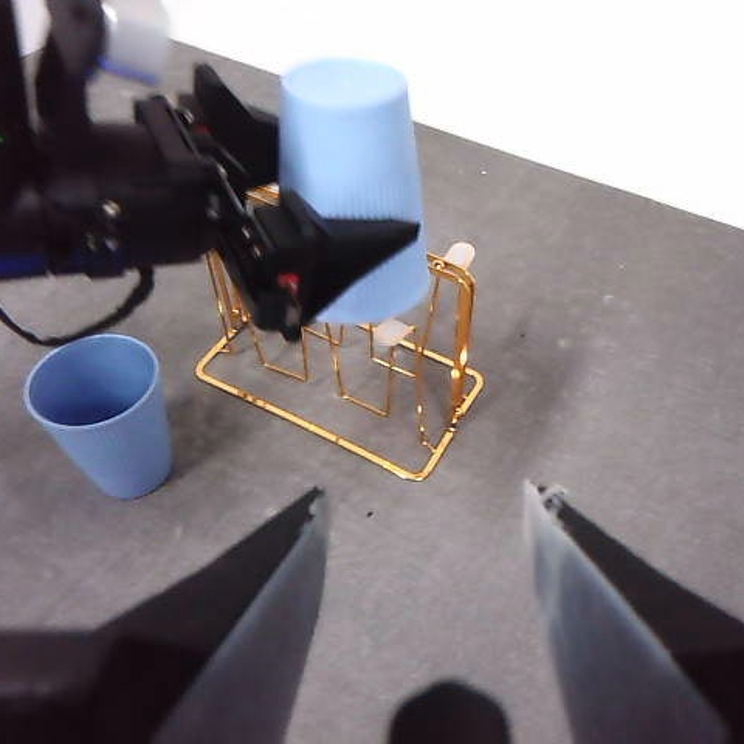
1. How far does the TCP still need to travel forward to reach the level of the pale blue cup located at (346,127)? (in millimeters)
207 millimeters.
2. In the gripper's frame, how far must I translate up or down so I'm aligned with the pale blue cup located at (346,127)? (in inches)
Up 2.4 inches.
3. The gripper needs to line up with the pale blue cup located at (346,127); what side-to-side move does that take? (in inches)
Left 1.6 inches.
